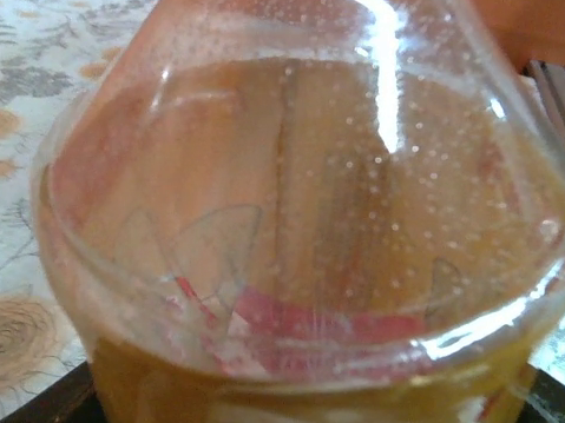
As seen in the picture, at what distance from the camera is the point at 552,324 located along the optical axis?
0.223 metres

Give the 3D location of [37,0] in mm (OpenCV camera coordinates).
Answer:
(-259, -223, 479)

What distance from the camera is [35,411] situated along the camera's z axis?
0.208 ft

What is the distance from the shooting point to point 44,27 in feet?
1.392

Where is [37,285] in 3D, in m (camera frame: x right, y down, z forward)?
(-0.107, 0.032, 0.205)

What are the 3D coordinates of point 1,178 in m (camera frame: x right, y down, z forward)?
(-0.155, -0.018, 0.256)

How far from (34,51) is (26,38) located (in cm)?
3.1

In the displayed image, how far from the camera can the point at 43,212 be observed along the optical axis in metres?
0.232

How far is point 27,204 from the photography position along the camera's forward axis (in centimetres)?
24.3

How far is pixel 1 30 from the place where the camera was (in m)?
0.409

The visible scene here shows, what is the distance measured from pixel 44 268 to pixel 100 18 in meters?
0.342

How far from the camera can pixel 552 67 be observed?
0.527 meters

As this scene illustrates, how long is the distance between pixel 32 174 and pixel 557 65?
566 mm

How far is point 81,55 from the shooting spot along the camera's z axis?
0.388 metres

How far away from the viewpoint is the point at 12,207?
23.9cm
